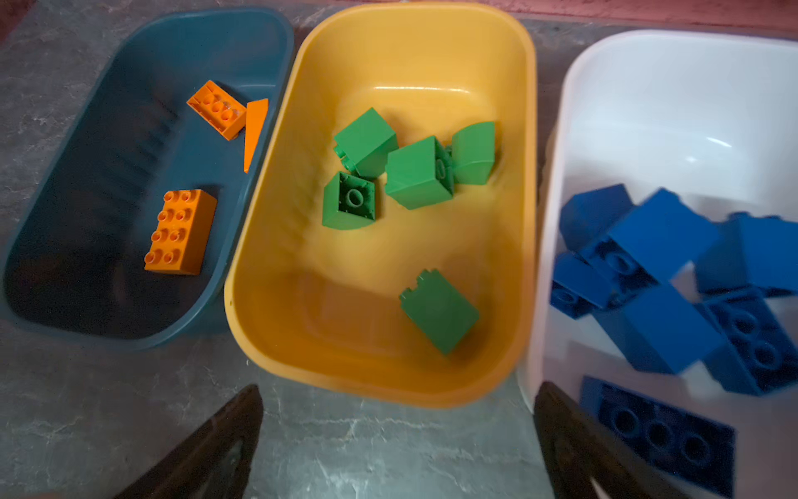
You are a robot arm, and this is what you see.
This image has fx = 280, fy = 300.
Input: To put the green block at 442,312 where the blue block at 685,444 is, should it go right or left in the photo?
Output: right
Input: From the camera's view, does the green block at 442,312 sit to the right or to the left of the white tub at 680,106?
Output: left
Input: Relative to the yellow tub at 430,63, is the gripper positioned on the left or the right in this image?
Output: left
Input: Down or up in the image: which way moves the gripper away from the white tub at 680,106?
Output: down
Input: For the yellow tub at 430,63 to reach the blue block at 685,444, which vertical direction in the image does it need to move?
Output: down
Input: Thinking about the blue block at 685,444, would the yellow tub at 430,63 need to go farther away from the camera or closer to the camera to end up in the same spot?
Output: closer
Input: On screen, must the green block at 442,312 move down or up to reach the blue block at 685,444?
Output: down
